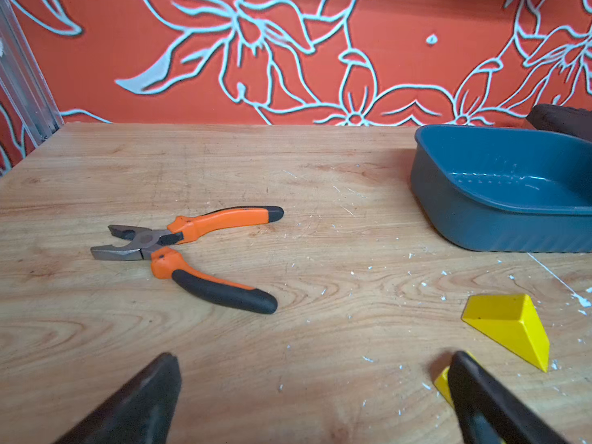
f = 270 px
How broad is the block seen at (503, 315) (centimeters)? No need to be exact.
4 cm
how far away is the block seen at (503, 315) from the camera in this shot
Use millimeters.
197 mm
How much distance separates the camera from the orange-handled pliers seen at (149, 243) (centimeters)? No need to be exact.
23 cm
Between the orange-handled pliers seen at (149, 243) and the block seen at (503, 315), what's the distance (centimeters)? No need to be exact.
28 cm
